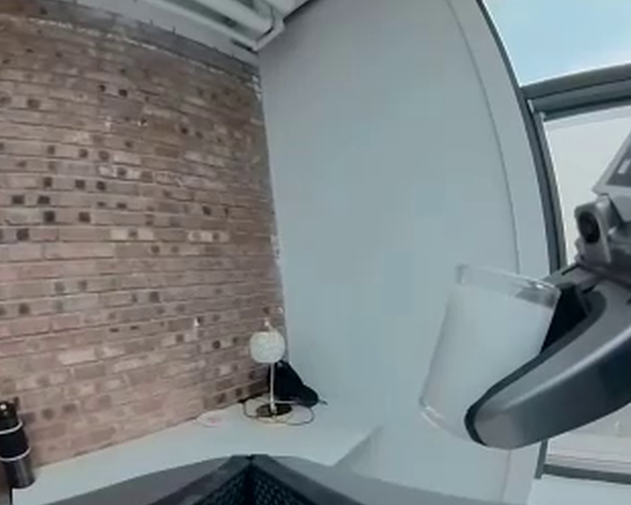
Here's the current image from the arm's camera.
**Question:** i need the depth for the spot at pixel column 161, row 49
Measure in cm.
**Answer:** Roughly 119.1 cm.

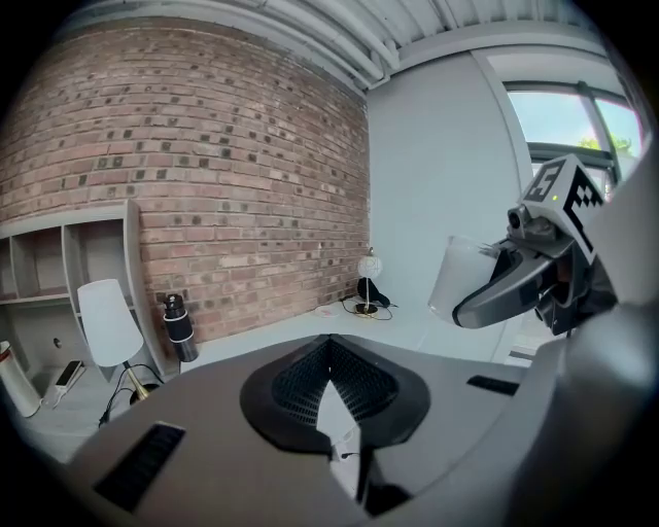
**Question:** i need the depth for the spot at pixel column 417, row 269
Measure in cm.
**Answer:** Roughly 97.2 cm.

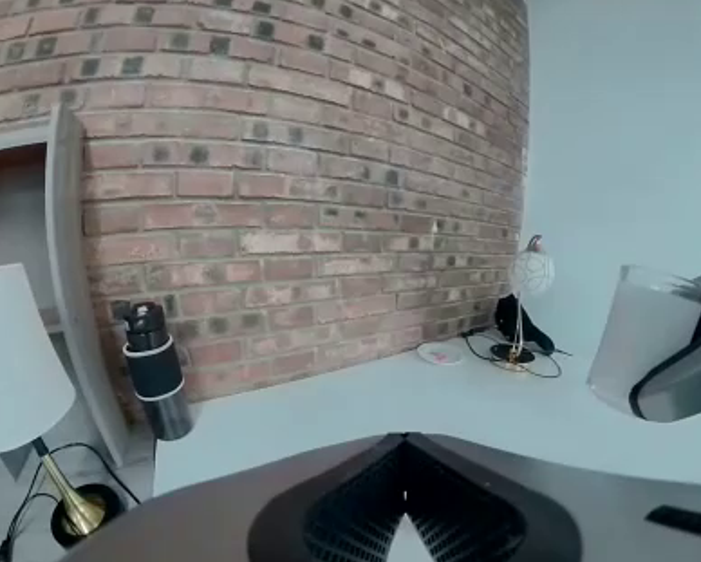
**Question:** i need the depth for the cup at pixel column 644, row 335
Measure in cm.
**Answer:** Roughly 8.6 cm.

